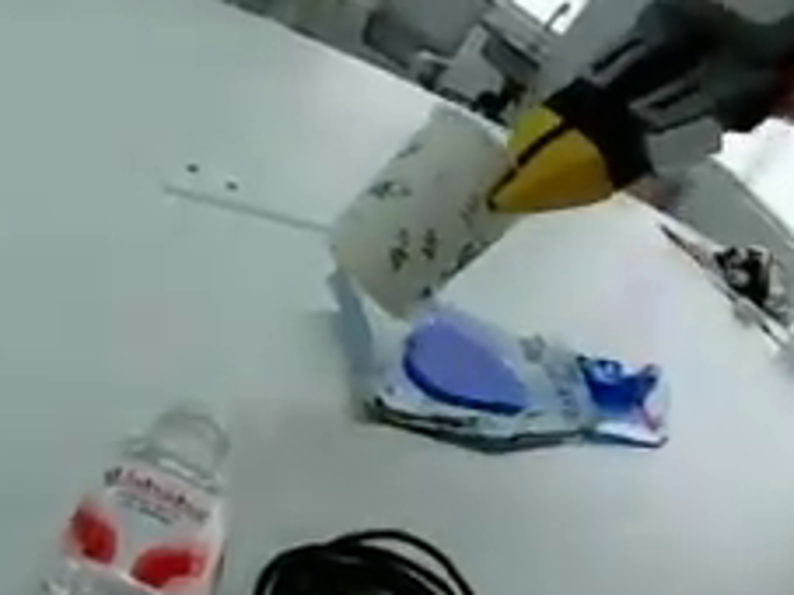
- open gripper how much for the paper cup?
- 0.054 m.
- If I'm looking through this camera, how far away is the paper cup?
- 0.304 m.
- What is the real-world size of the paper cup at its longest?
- 0.088 m.
